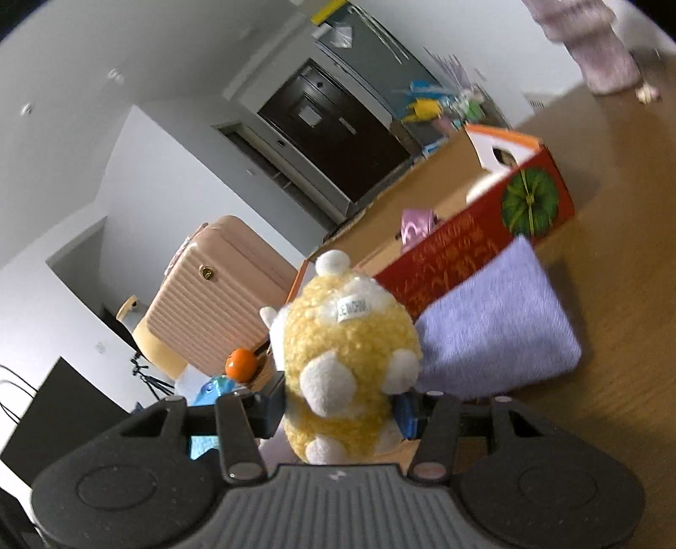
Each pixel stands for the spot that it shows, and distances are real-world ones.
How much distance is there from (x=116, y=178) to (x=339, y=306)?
12.157ft

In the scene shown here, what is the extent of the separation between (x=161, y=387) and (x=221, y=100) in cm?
382.1

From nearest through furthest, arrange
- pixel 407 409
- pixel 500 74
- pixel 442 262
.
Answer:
pixel 407 409
pixel 442 262
pixel 500 74

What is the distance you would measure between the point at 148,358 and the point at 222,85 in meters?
4.363

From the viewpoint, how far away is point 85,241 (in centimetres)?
307.3

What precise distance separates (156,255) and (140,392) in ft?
5.177

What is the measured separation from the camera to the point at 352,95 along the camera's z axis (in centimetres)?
380.2

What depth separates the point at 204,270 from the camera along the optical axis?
50.3 cm

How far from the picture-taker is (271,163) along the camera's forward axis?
3.781 m

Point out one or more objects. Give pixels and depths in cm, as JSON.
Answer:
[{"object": "lilac fuzzy cloth", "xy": [494, 325], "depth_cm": 16.8}, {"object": "red box", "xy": [465, 249], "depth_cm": 23.5}]

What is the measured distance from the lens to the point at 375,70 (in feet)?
7.271

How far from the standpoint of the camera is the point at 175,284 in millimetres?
528

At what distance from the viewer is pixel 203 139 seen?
2.671m

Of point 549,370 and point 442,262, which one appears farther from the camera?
point 442,262

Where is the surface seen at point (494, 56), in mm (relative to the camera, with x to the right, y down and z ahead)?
(675, -1083, 917)

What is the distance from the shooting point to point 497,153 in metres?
0.308

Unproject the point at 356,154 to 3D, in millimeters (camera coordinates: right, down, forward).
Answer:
(266, -2265, 4363)

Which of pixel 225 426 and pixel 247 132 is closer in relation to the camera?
pixel 225 426
